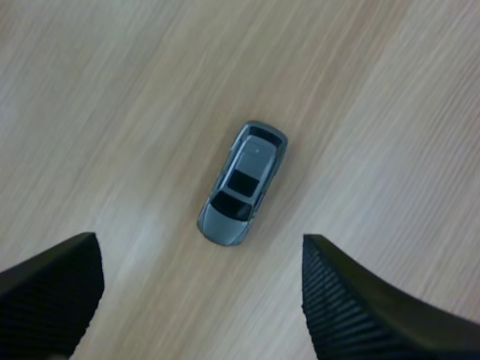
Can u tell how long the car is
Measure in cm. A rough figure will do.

7 cm

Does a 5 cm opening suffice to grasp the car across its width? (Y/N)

Y

